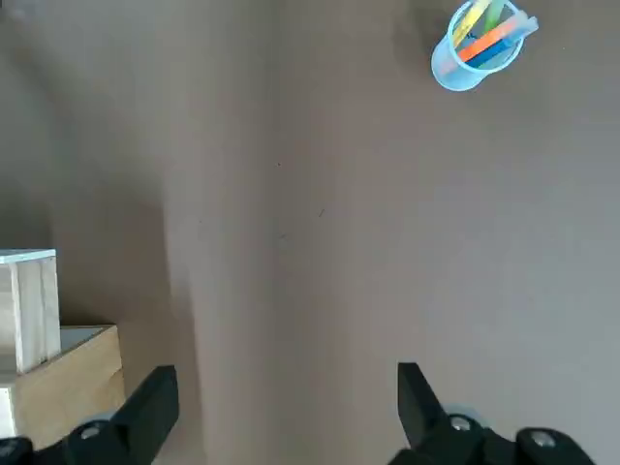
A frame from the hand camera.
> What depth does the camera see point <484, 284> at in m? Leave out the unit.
0.577
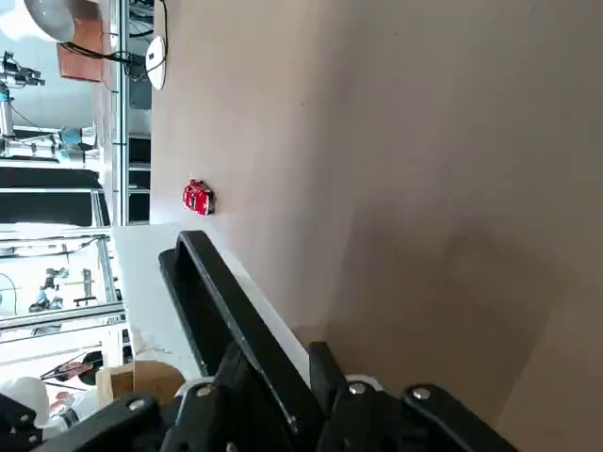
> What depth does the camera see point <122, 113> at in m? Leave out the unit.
1.836
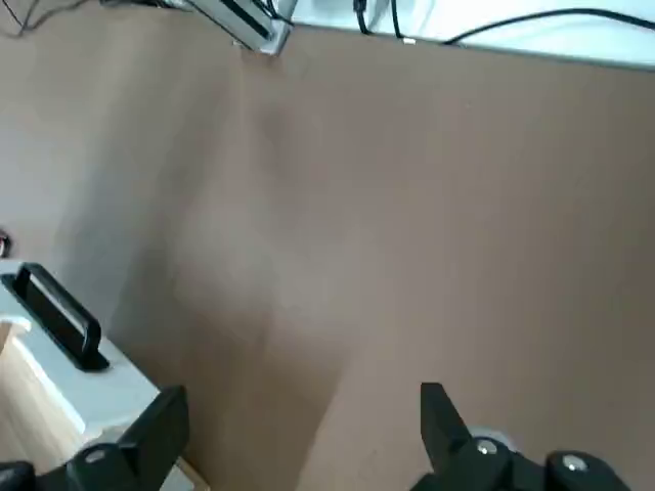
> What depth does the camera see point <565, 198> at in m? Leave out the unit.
0.316
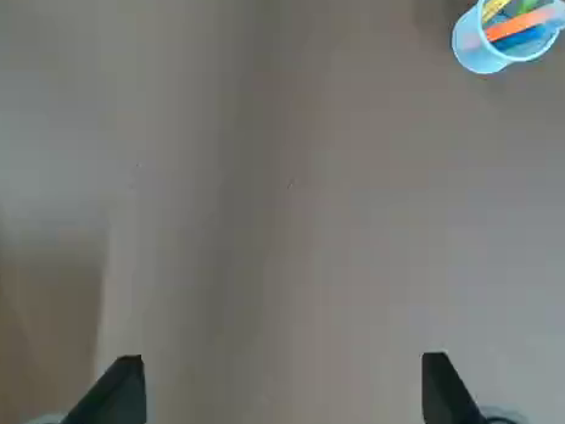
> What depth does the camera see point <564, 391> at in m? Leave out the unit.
0.599
